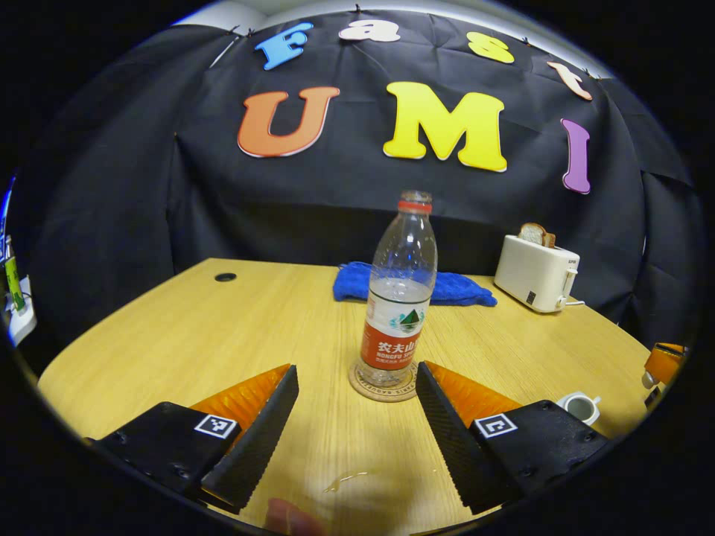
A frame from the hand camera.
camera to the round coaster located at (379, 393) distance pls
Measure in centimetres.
About 21.4cm from the camera.

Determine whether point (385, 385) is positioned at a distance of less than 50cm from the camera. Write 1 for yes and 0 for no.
1

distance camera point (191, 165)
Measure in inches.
Close to 21.8in.

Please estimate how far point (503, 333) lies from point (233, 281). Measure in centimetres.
About 55.5cm, straight-line.

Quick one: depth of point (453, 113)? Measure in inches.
Estimated at 19.4in.

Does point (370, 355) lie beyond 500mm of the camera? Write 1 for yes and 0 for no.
0

